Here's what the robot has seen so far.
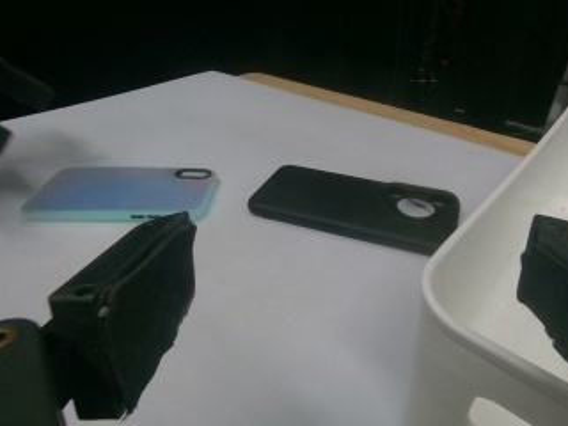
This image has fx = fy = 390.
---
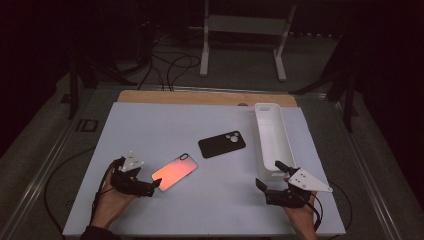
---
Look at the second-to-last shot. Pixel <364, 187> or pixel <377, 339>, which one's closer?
pixel <377, 339>
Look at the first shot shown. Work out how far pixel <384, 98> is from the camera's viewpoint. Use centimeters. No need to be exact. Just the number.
155
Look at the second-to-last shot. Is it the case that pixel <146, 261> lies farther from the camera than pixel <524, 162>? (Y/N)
N
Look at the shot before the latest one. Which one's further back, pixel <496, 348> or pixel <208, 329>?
pixel <208, 329>
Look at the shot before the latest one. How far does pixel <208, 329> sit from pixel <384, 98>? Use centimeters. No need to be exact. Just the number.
150
